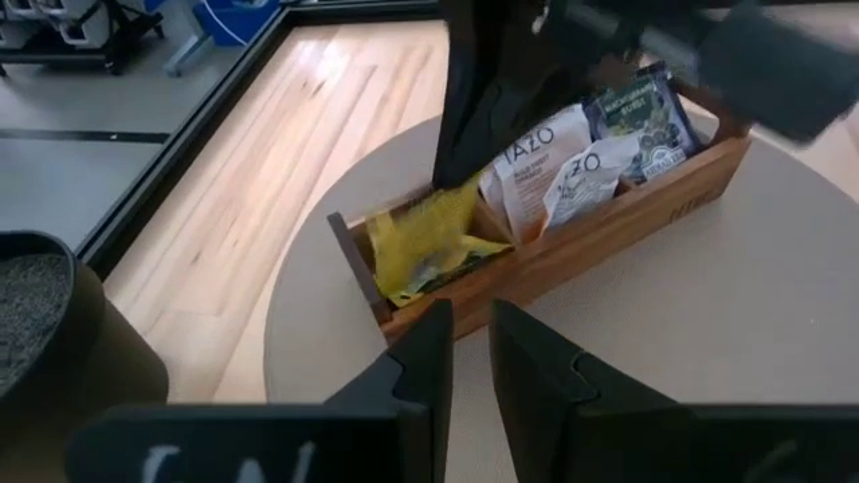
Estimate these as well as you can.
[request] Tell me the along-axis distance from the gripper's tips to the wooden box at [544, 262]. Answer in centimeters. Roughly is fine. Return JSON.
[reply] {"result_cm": 12}
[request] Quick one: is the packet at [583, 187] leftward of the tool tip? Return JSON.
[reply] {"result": false}
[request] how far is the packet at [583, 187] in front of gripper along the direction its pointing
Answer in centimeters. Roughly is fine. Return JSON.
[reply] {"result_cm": 13}
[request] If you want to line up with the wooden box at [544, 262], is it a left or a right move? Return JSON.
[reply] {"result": "right"}
